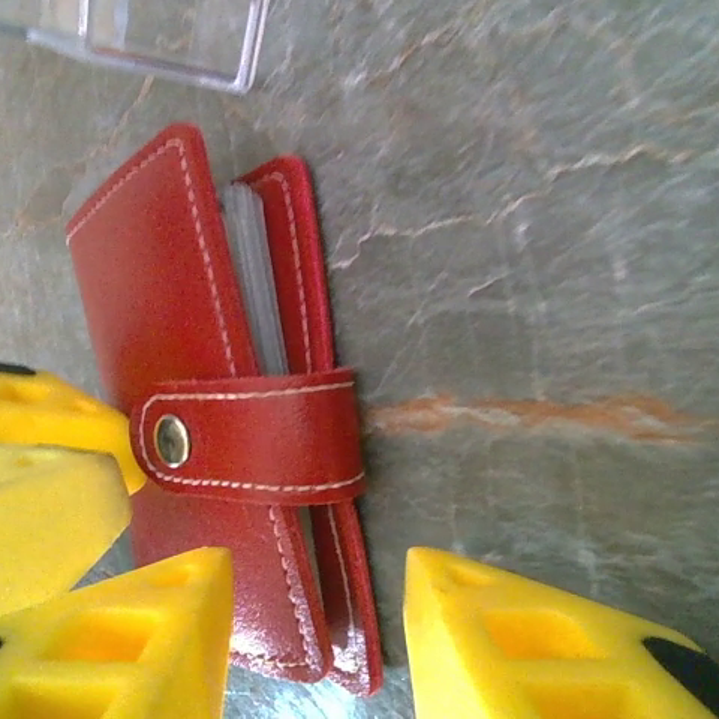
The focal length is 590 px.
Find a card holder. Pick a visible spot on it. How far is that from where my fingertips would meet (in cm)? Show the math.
Where the fingertips would meet: pixel (319, 574), depth ~ 9.3 cm
Card holder: pixel (243, 450), depth ~ 10.2 cm
Ahead = object depth - fingertip depth = 10.2 - 9.3 = 0.9 cm
Right of the fingertips ~ -1.3 cm
Down from the fingertips ~ -1.9 cm
Straight-line distance = sqrt(ahead**2 + right**2 + down**2) = sqrt(0.9**2 + (-1.3)**2 + (-1.9)**2) = 2.5 cm
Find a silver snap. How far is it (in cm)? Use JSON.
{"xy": [173, 445], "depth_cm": 11.2}
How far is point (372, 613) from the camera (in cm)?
11.0
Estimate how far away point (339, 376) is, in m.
0.100
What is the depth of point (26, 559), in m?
0.092
